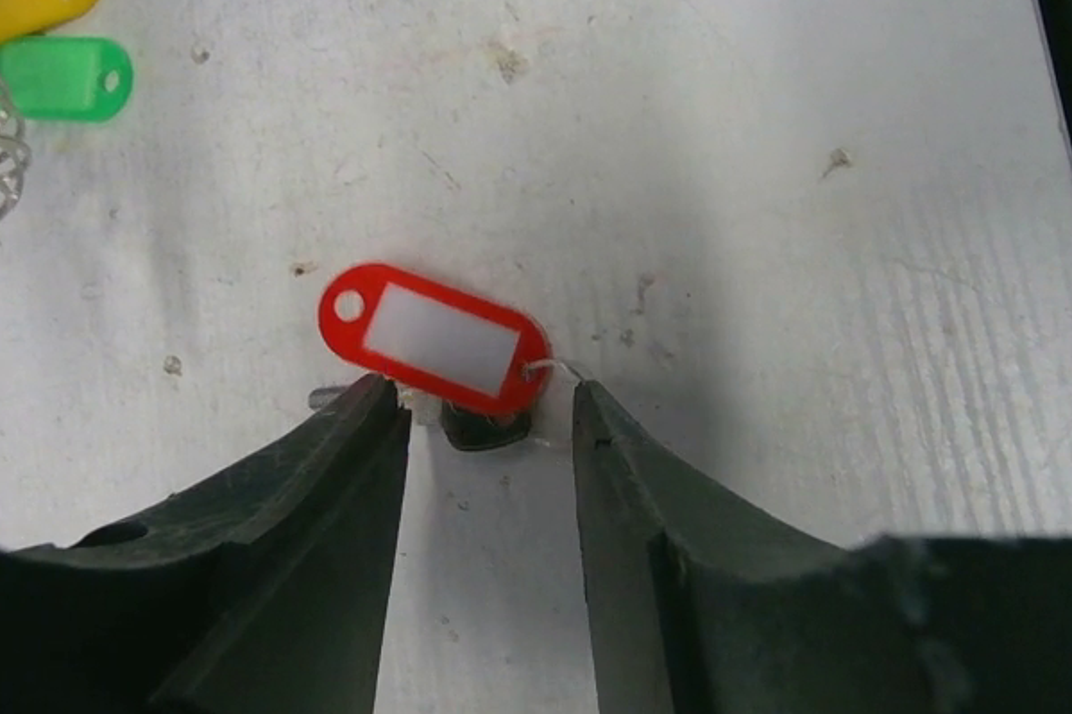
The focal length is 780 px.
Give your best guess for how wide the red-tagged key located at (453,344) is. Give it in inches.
0.9 inches
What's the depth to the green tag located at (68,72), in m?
0.198 meters
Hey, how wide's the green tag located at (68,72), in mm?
22 millimeters
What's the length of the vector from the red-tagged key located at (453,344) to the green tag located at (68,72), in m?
0.127 meters
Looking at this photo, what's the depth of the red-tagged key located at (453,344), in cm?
16.5 centimeters
